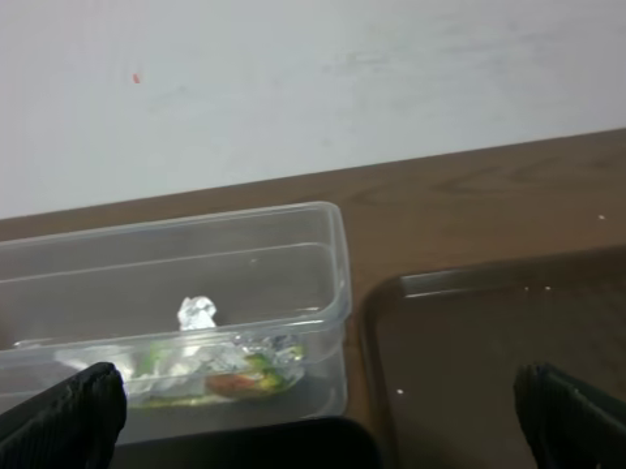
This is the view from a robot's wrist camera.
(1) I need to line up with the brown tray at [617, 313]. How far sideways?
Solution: Right: 22 cm
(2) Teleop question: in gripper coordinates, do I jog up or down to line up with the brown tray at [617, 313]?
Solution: Down
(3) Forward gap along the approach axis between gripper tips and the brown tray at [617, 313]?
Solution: 19 cm
